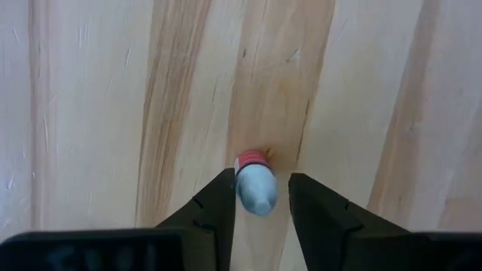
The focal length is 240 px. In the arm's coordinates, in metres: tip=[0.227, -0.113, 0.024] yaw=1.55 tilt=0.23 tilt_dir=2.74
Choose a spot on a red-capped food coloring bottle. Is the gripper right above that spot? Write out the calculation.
Red-capped food coloring bottle: at (254, 177)
Spot straight below the gripper: (265, 180)
Error right in the image ≈ -0.005 m
Error up in the image ≈ 0.004 m
Image right, in the arm's axes = (cos(yaw), sin(yaw)) = (cos(1.55), sin(1.55)) = (0.021, 1.000)
Image up, in the arm's axes = (-sin(yaw), cos(yaw)) = (-1.000, 0.021)
Move = error right × image right + error up × image up = -0.005 × (0.021, 1.000) + 0.004 × (-1.000, 0.021) = (-0.004, -0.005) m
Goal = tip + move = (0.227, -0.113) + (-0.004, -0.005) = (0.223, -0.118) m
Length of the move = √((-0.004)² + (-0.005)²) = 0.006 m
Lined up (within 0.02 m)? 0.006 < 0.02, so yes
